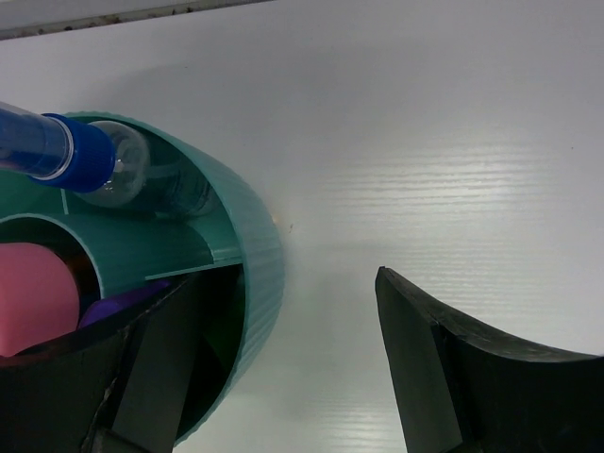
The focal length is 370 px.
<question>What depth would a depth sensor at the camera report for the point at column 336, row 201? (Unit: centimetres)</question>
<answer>In this image, the depth of the point at column 336, row 201 is roughly 23.3 cm.</answer>
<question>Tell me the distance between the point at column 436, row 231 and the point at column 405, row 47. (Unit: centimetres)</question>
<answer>The actual distance between the point at column 436, row 231 and the point at column 405, row 47 is close to 11.5 cm.</answer>
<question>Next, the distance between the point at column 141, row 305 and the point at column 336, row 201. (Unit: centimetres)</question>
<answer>The estimated distance from the point at column 336, row 201 to the point at column 141, row 305 is 14.9 cm.</answer>
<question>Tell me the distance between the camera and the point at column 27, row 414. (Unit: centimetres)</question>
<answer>The estimated depth of the point at column 27, row 414 from the camera is 5.6 cm.</answer>
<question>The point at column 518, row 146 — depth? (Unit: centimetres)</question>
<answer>The point at column 518, row 146 appears at a camera distance of 21.6 cm.</answer>
